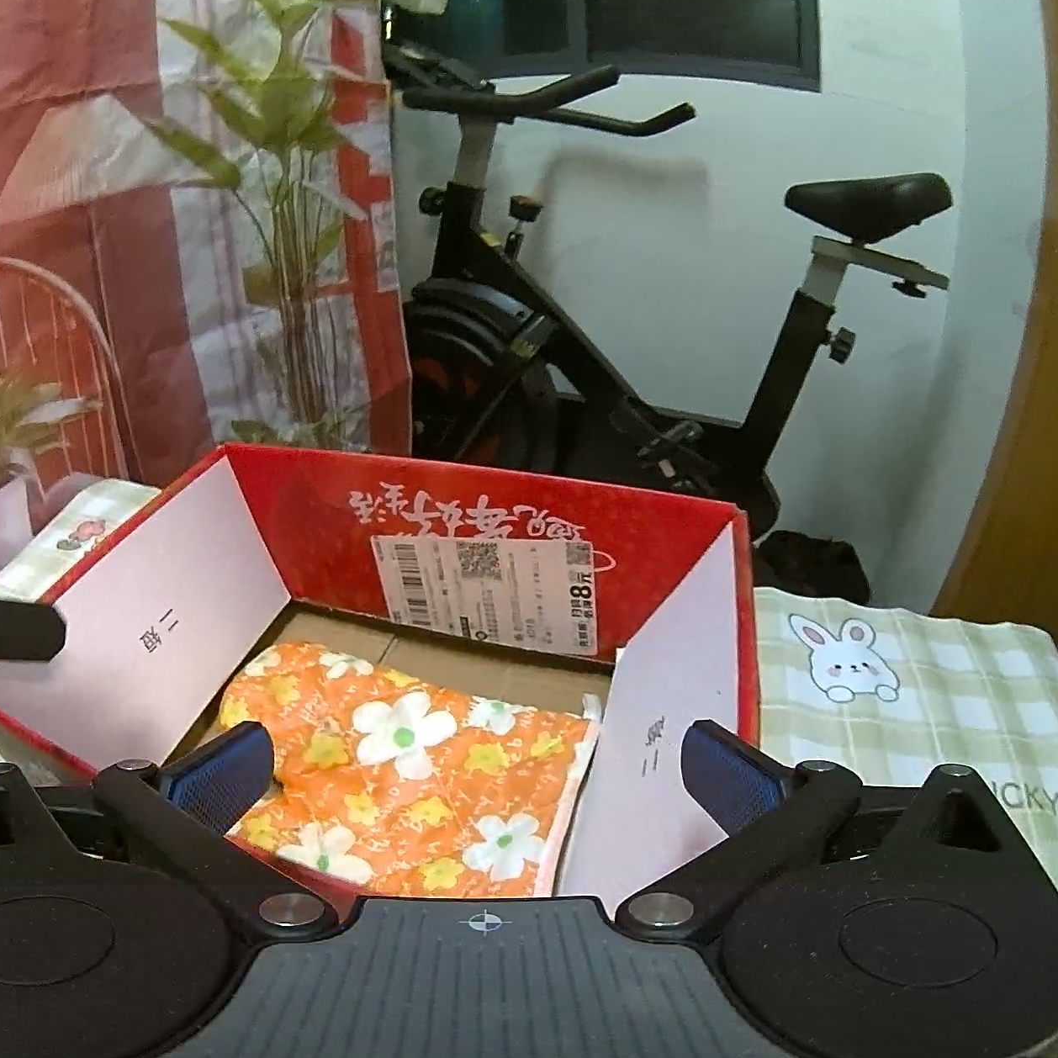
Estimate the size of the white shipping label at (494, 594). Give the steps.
Physical size ≈ 13.0 cm
Opposite edges: (383, 591), (594, 598)
Size in the image = sqrt((594 - 383)^2 + (598 - 591)^2) = 211 px
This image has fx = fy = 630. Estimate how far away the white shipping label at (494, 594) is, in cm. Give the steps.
Depth = focal length * physical size / size in the image = 630 * 13.0 / 211 = 38.8 cm
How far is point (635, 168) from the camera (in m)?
0.984
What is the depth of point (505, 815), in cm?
27.3
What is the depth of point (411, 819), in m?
0.276
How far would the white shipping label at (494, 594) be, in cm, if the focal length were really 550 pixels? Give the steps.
Depth = focal length * physical size / size in the image = 550 * 13.0 / 211 = 33.9 cm
